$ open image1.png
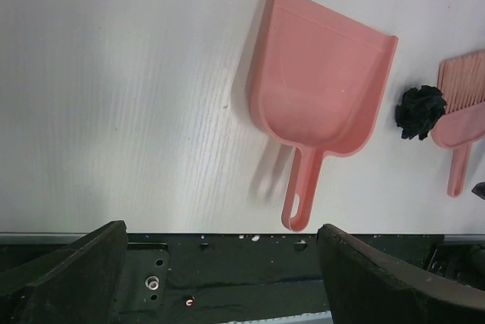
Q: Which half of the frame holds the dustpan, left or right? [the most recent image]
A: right
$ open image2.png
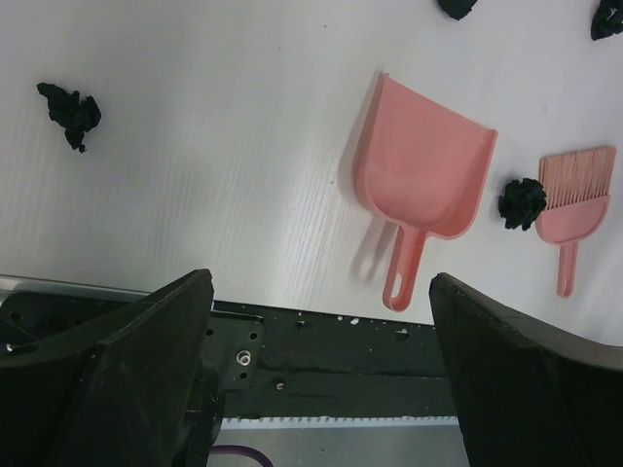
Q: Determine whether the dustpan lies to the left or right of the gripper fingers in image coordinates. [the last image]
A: right
